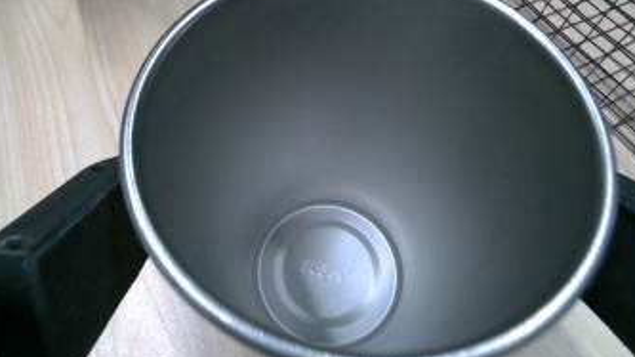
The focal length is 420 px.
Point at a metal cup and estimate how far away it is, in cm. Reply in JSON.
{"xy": [367, 151], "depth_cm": 11.7}
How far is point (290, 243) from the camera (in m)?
0.126
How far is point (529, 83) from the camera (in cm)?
7.9
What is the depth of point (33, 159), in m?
0.193
